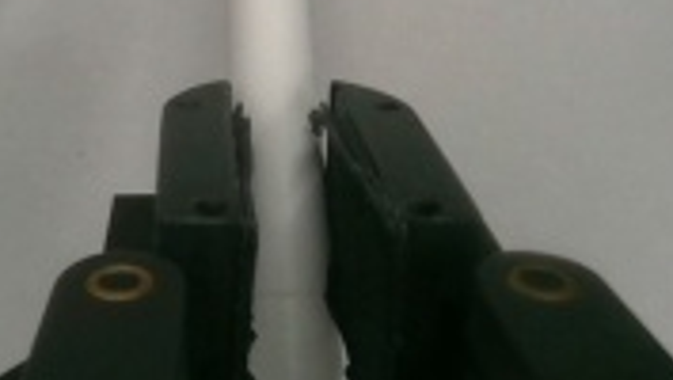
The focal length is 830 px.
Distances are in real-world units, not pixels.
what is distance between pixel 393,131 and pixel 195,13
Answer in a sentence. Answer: A string stretched from pixel 393,131 to pixel 195,13 would measure 8.5 centimeters.
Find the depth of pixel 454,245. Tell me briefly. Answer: The camera is separated from pixel 454,245 by 7.8 centimeters.
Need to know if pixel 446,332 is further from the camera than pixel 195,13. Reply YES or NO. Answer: NO
